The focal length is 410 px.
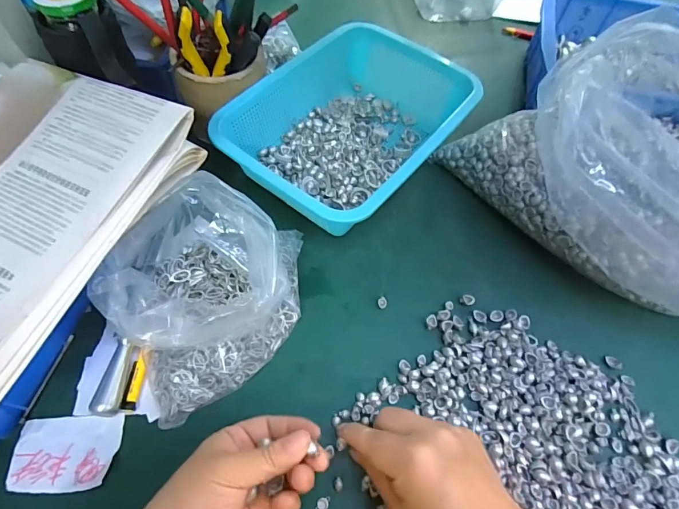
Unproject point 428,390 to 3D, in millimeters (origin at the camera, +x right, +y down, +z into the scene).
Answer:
(75, 116, 347)

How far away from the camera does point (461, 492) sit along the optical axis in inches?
9.53

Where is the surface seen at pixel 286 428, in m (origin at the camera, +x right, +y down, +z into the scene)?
(-0.036, 0.120, 0.278)

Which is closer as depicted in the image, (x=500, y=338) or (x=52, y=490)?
(x=52, y=490)

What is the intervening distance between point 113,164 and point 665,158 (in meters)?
0.465

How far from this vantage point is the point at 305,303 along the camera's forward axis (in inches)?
15.06

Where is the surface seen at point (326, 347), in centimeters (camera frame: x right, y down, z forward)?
(-1.2, 8.3, 36.4)

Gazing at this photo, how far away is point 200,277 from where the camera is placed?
345mm

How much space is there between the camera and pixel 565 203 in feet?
1.274

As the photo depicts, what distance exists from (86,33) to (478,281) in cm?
41.9

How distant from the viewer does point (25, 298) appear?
0.259 metres

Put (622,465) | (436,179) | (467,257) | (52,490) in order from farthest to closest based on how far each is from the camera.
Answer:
(436,179) > (467,257) > (622,465) > (52,490)

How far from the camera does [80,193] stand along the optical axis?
0.296 m

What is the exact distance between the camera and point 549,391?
13.84 inches

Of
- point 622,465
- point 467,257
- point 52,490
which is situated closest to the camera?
point 52,490

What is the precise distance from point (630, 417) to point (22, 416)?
49.9 centimetres

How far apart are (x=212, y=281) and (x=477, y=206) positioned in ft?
0.978

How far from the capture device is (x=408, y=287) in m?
0.402

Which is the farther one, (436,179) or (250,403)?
(436,179)

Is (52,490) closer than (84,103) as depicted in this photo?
Yes

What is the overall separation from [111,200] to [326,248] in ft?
0.659

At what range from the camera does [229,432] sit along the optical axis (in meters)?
0.275

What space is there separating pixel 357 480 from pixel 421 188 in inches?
11.93
